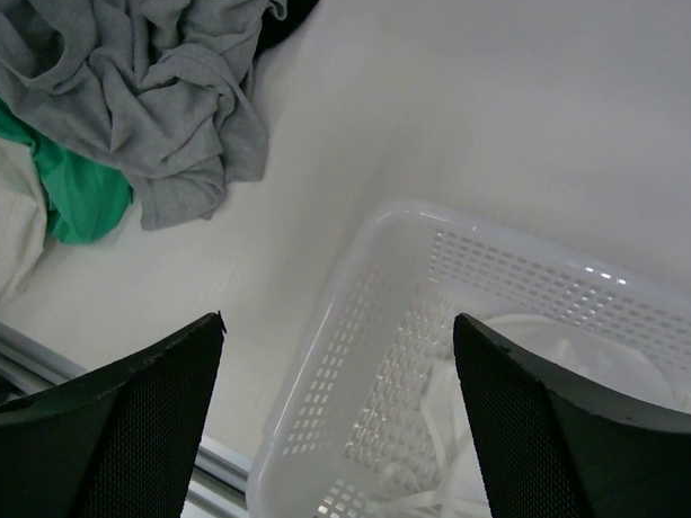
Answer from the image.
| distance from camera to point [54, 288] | 497 millimetres. |
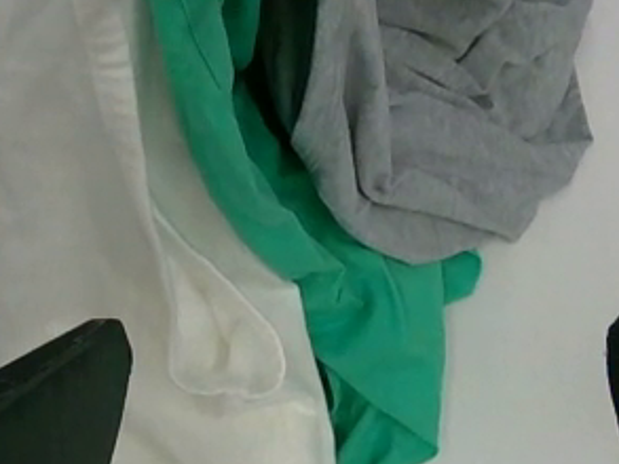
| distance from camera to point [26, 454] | 109 millimetres. |
